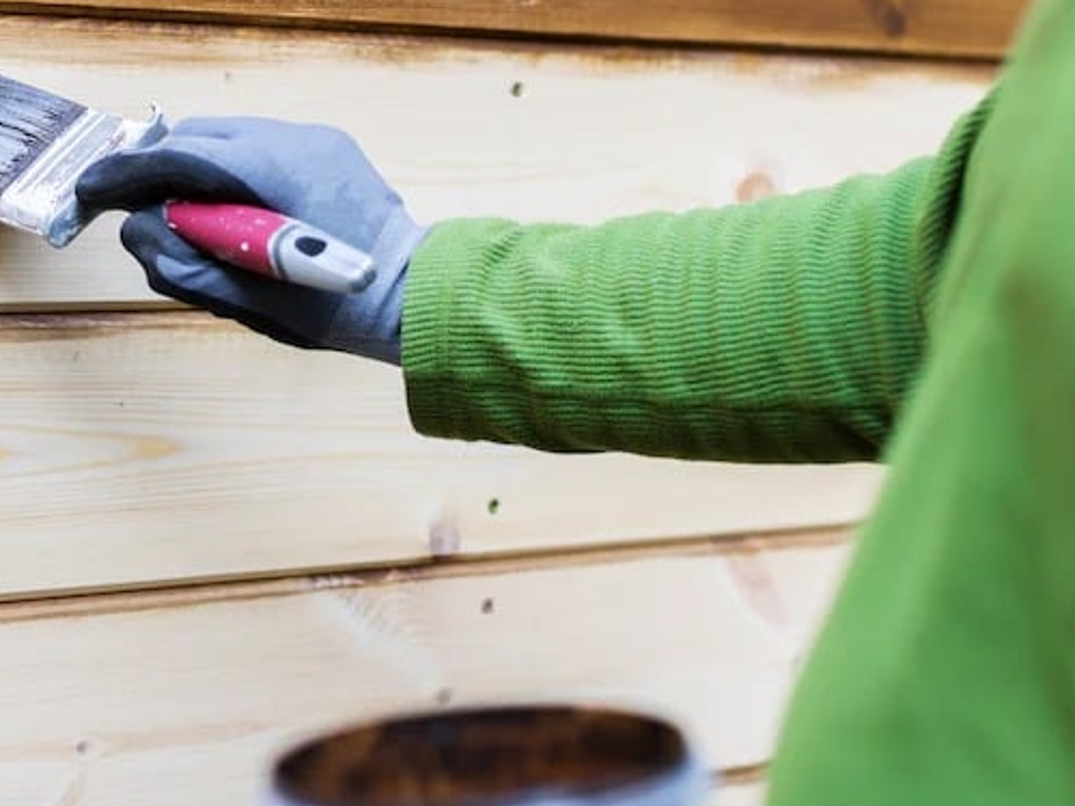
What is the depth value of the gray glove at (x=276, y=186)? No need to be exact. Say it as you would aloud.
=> four feet
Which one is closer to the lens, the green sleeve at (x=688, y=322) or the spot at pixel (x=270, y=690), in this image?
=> the green sleeve at (x=688, y=322)
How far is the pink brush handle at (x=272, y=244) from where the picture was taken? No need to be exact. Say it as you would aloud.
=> four feet
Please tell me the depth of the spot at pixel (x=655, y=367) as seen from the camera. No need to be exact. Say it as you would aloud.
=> four feet
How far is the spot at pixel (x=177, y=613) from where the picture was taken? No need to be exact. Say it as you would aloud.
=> five feet
